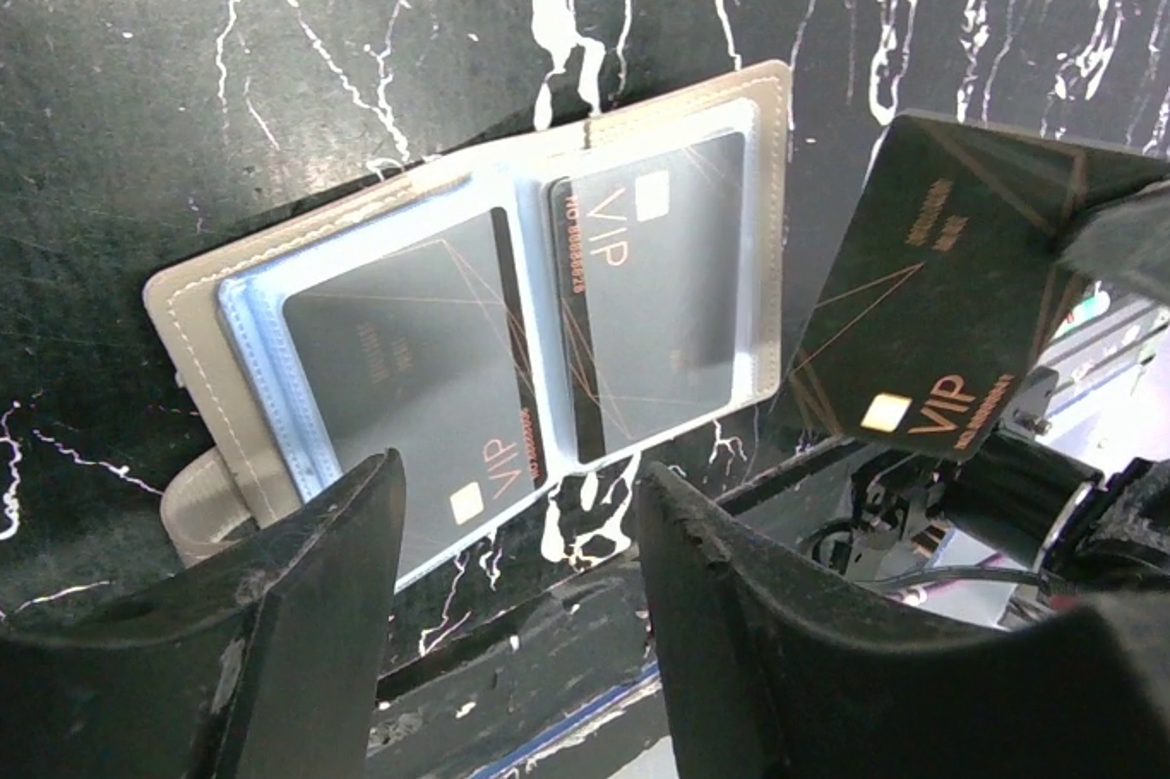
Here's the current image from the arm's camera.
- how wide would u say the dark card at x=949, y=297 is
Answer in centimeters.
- ~5.1 cm
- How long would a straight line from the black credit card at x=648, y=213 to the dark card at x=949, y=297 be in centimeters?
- ~7.2 cm
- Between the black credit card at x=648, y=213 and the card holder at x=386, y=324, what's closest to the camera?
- The card holder
